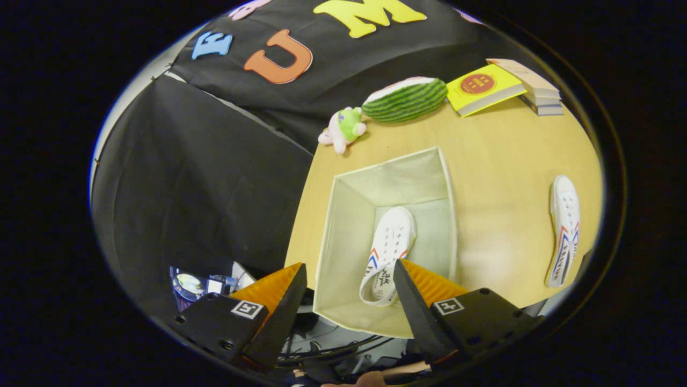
The estimated depth of the box at [343, 215] from the camera is 323 mm.
The photo places point [384, 104] at a depth of 436 mm.
Point [275, 184] is at a depth of 938 mm.
